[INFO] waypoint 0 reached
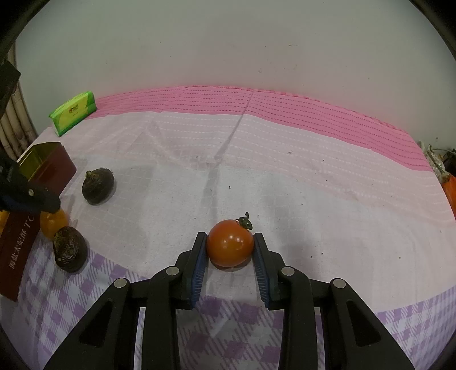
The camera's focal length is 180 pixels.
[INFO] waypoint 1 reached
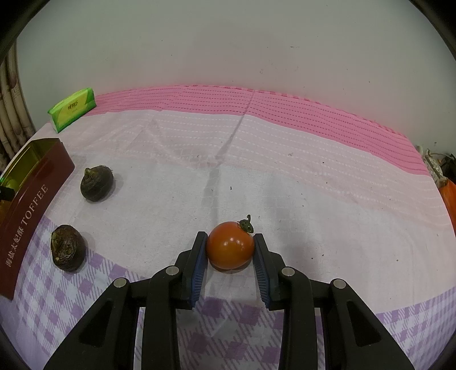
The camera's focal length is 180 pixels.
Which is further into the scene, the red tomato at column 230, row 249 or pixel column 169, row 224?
Pixel column 169, row 224 sits farther back.
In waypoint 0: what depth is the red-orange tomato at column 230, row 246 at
The red-orange tomato at column 230, row 246 sits about 4.0 inches away.
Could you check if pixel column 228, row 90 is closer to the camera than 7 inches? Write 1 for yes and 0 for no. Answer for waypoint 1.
0
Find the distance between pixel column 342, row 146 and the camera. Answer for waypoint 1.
The camera is 9.0 inches from pixel column 342, row 146.
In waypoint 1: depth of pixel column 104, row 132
About 9.1 inches from the camera.
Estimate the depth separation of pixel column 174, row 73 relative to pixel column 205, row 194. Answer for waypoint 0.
Around 7.5 inches, I think.
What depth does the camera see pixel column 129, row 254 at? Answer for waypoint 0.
The depth is 4.7 inches.
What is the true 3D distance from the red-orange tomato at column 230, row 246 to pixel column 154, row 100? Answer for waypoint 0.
roughly 14.1 inches
